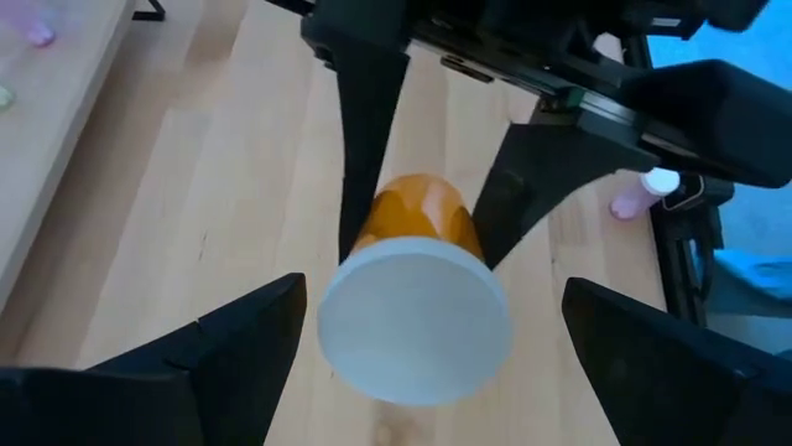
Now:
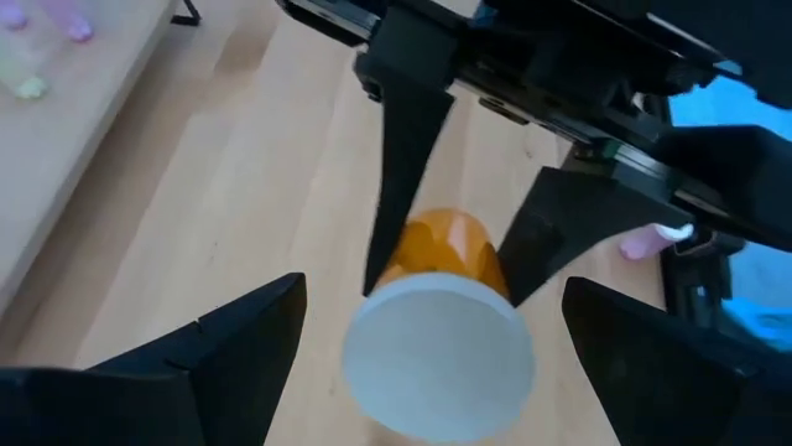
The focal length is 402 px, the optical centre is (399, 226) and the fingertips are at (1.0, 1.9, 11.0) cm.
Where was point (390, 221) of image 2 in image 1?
[358, 191]
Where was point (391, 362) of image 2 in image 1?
[366, 334]
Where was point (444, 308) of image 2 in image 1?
[417, 272]
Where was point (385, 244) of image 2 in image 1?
[356, 214]
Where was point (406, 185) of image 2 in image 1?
[370, 153]
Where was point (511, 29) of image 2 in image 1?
out of view
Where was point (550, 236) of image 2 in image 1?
[521, 192]
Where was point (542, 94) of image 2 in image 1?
[499, 45]
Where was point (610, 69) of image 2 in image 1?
[565, 11]
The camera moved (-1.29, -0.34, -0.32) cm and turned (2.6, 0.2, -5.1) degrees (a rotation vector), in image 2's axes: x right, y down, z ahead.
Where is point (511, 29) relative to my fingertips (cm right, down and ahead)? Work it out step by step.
Same point in image 1: out of view, so can't triangulate
Depth by eye: about 10.9 cm
Right of the camera = (x - centre x) * depth / focal length = (511 - 399) * 10.9 / 402 = 3.0 cm
Down from the camera = (y - centre y) * depth / focal length = (29 - 226) * 10.9 / 402 = -5.3 cm
From the fingertips = (right, down, depth) - fingertips = (3.0, -5.3, 10.9) - (1.0, 1.9, 11.0) = (2.0, -7.2, -0.1) cm
Would the fingertips close on that exact spot? no
